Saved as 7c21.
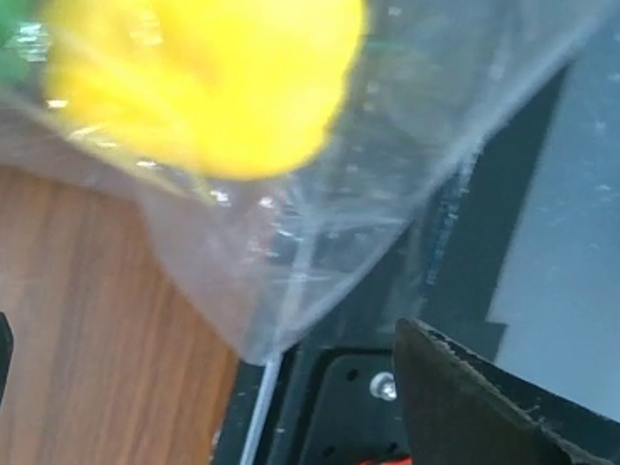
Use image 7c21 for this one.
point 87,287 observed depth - 24 cm
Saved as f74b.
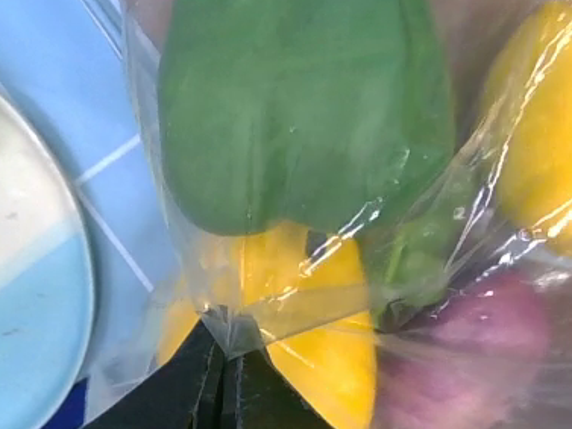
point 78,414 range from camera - 27 cm
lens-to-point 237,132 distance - 18 cm
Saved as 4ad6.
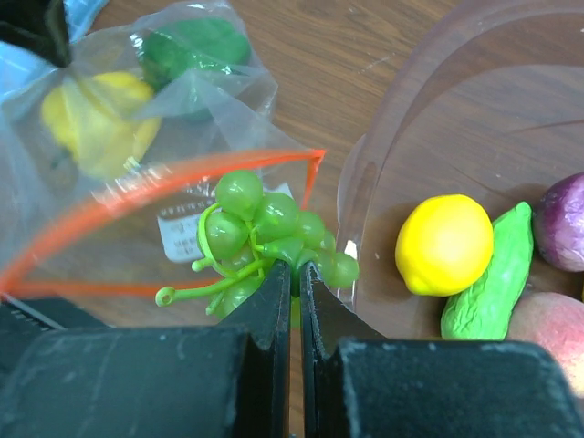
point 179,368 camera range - 3 cm
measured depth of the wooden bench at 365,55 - 36 cm
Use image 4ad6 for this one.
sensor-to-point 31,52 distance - 28 cm
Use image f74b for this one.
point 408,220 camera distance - 19 cm
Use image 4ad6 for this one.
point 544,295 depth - 27 cm
